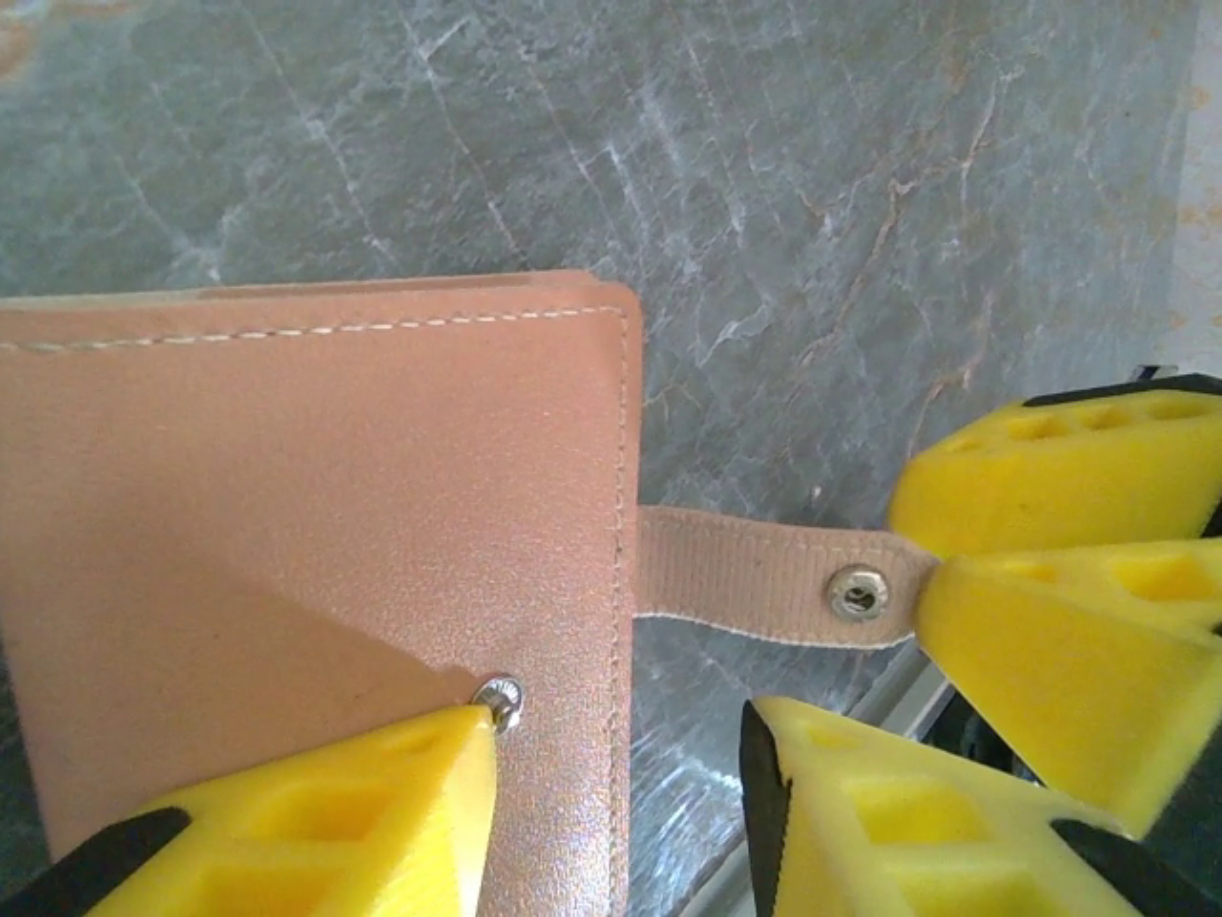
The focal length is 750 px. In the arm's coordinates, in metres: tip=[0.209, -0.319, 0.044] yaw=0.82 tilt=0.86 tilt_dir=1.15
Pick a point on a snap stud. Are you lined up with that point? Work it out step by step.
Snap stud: pixel (501, 702)
Going straight down, the gripper lands at: (577, 721)
Offset right in the picture ≈ -0.010 m
Offset up in the picture ≈ 0.005 m
Picture right, in the arm's axes = (cos(yaw), sin(yaw)) = (cos(0.82), sin(0.82)) = (0.682, 0.731)
Picture up, in the arm's axes = (-sin(yaw), cos(yaw)) = (-0.731, 0.682)
Move = offset right × picture right + offset up × picture up = -0.010 × (0.682, 0.731) + 0.005 × (-0.731, 0.682) = (-0.010, -0.004) m
New position = tip + move = (0.209, -0.319) + (-0.010, -0.004) = (0.199, -0.323) m
Distance to move = √((-0.010)² + (-0.004)²) = 0.011 m
Lined up (within 0.02 m)? 0.011 < 0.02, so yes
